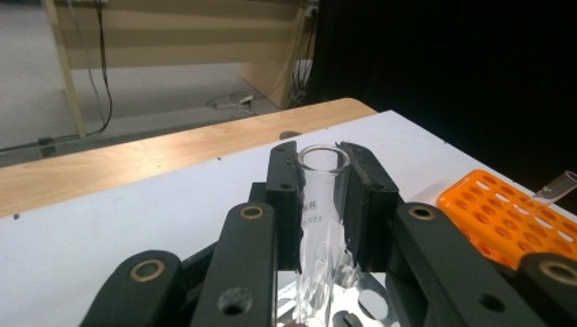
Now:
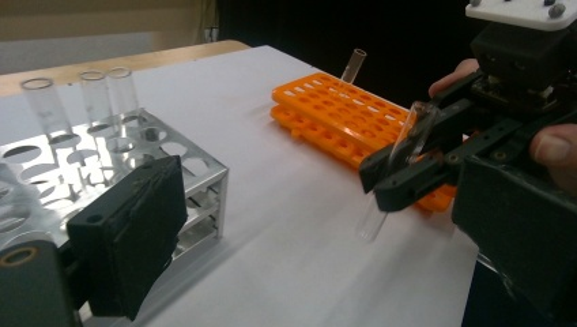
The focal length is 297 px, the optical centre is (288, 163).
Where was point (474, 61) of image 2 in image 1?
out of view
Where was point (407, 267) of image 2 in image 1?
out of view
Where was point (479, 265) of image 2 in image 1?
out of view
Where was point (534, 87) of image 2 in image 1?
out of view
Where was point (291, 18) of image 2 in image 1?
[391, 62]
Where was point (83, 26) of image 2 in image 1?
[191, 55]
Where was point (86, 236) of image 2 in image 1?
on the gripper
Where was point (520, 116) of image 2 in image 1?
out of view
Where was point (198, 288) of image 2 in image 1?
out of view
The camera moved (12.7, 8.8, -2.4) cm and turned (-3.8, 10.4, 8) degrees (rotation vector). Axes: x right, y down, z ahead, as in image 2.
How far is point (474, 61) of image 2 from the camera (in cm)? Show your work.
In image 1: out of view, so can't triangulate
Estimated depth: about 22.8 cm
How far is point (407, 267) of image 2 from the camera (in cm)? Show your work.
In image 1: out of view, so can't triangulate
Estimated depth: about 26.0 cm
